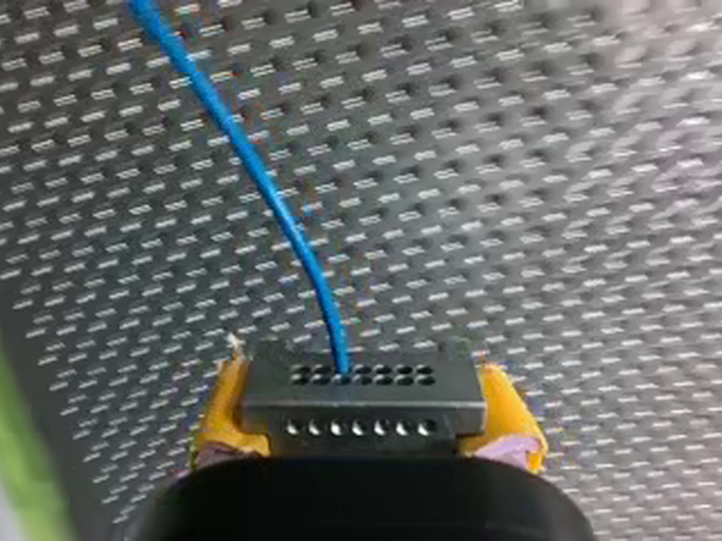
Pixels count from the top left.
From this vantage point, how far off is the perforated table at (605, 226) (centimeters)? ~34.0 cm.
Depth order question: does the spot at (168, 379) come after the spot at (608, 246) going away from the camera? Yes.
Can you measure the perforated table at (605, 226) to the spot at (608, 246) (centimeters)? ~1.2 cm.
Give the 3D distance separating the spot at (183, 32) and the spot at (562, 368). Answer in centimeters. ~26.5 cm.
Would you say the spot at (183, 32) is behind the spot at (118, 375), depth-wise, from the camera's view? No.
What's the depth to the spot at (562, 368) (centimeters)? ~38.6 cm.
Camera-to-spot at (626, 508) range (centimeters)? ~43.4 cm.
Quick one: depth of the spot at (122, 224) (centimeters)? ~36.5 cm.
